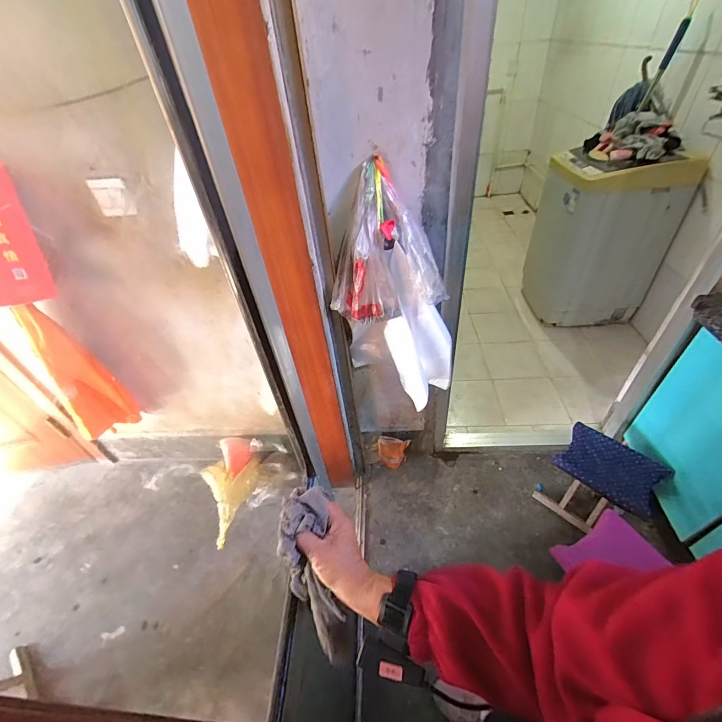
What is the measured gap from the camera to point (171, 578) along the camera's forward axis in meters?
1.227

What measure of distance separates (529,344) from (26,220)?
2038 mm

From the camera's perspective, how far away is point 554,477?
137.0 cm

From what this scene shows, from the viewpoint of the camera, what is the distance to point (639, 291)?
178.4 cm

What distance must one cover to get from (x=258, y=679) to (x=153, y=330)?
3.551ft

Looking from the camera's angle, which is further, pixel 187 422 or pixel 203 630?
pixel 187 422

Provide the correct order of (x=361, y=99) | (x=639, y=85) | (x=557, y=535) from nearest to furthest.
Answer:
(x=361, y=99), (x=557, y=535), (x=639, y=85)

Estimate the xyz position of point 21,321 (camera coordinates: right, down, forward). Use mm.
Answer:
(-940, -111, 994)

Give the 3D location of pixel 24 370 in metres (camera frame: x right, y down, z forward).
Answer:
(-1.130, 0.030, 1.205)

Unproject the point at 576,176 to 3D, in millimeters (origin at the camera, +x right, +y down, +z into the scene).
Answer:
(957, -818, 1594)

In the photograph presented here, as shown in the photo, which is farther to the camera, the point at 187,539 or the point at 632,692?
the point at 187,539

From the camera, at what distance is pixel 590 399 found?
162.6 cm

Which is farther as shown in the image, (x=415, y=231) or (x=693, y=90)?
(x=693, y=90)

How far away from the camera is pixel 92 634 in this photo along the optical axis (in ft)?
3.785

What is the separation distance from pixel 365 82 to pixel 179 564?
4.965 ft

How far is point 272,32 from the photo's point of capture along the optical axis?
1.807 ft

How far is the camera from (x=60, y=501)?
1474mm

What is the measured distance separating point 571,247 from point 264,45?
67.52 inches

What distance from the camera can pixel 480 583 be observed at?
0.374m

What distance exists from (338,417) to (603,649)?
95.4 centimetres

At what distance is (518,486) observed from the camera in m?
1.380

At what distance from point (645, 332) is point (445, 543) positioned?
151.2cm

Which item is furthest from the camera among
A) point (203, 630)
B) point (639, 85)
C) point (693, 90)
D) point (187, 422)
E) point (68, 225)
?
point (639, 85)
